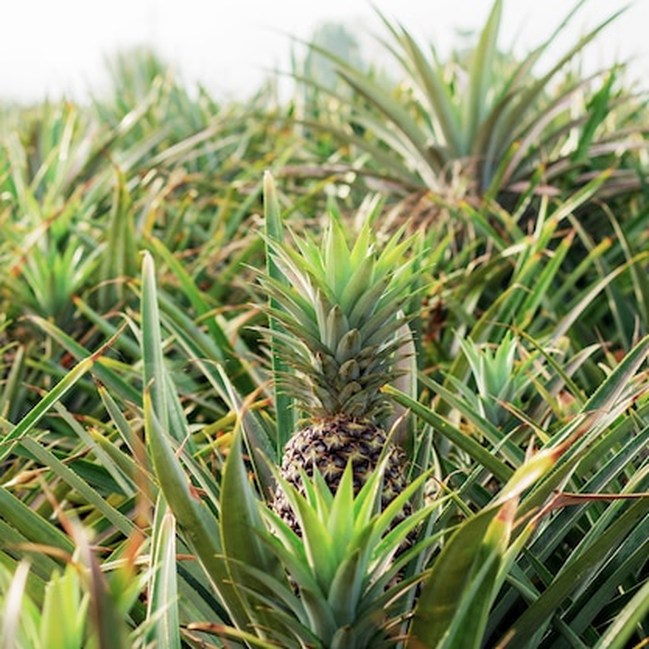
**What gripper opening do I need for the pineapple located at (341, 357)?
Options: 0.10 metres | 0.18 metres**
0.10 metres

